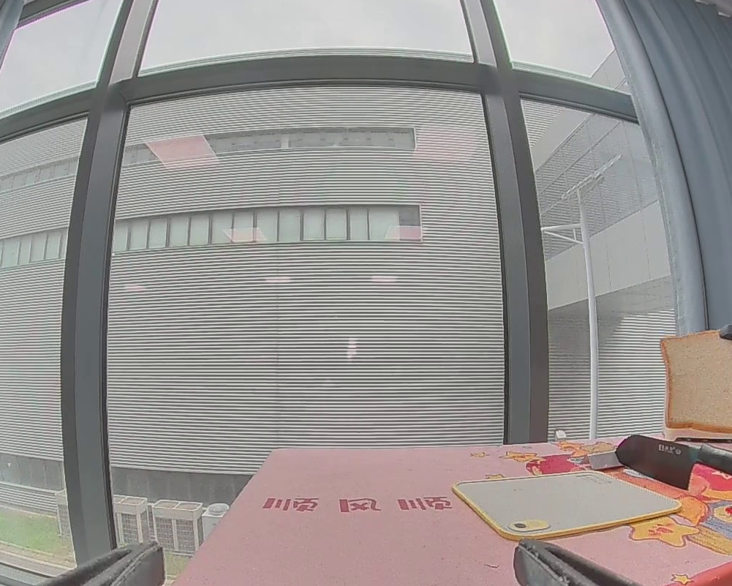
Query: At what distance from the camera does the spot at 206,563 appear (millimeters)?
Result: 249 millimeters
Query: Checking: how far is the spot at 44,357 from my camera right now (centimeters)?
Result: 105.7 centimeters
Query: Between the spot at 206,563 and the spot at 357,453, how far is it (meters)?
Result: 0.465 meters
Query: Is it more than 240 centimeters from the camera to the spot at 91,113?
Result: no
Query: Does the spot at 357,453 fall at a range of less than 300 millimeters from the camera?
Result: no
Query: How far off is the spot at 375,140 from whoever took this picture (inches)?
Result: 52.5 inches
